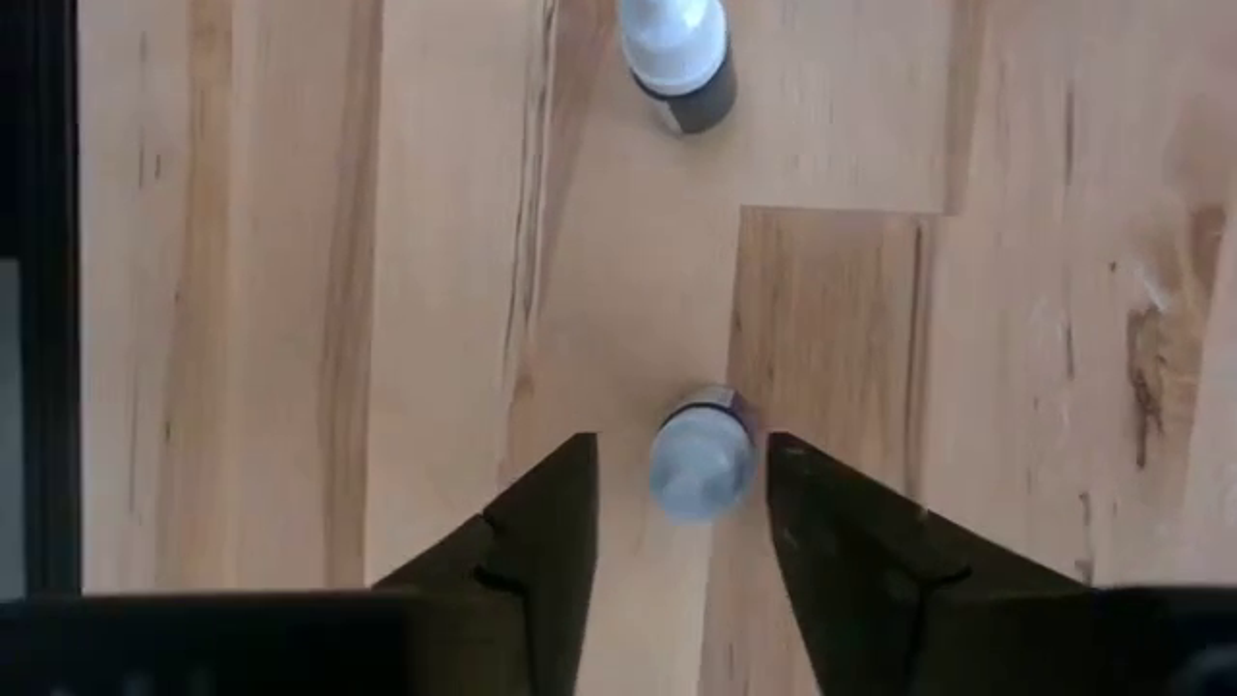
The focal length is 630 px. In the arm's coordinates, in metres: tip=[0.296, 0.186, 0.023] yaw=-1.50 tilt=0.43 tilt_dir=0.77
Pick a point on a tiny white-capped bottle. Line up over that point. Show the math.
Tiny white-capped bottle: at (702, 474)
Where the gripper would land: (683, 457)
Gap right in the image ≈ 0.004 m
Gap up in the image ≈ -0.001 m
Image right, in the arm's axes = (cos(yaw), sin(yaw)) = (cos(-1.50), sin(-1.50)) = (0.071, -0.997)
Image up, in the arm's axes = (-sin(yaw), cos(yaw)) = (0.997, 0.071)
Move = gap right · image right + gap up · image up = 0.004 · (0.071, -0.997) + (-0.001) · (0.997, 0.071) = (-0.001, -0.004) m
New position = tip + move = (0.296, 0.186) + (-0.001, -0.004) = (0.295, 0.182) m
Distance to move = √((-0.001)² + (-0.004)²) = 0.004 m
Lined up before moving (within 0.02 m)? 0.004 < 0.02, so yes
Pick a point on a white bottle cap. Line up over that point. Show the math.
White bottle cap: at (663, 64)
Where the gripper would land: (683, 457)
Gap right in the image ≈ -0.002 m
Gap up in the image ≈ 0.064 m
Image right, in the arm's axes = (cos(yaw), sin(yaw)) = (cos(-1.50), sin(-1.50)) = (0.071, -0.997)
Image up, in the arm's axes = (-sin(yaw), cos(yaw)) = (0.997, 0.071)
Move = gap right · image right + gap up · image up = -0.002 · (0.071, -0.997) + 0.064 · (0.997, 0.071) = (0.064, 0.007) m
New position = tip + move = (0.296, 0.186) + (0.064, 0.007) = (0.360, 0.193) m
Distance to move = √(0.064² + 0.007²) = 0.064 m
Lined up before moving (within 0.02 m)? 0.064 ≥ 0.02, so no
